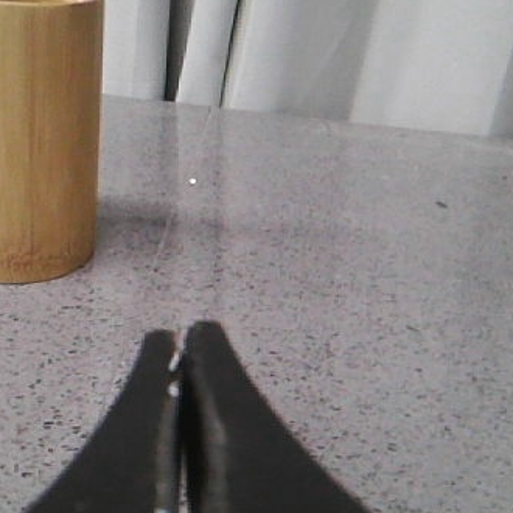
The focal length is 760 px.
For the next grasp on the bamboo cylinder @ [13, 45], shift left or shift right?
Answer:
left
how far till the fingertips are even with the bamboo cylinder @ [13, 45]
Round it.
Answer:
21 cm
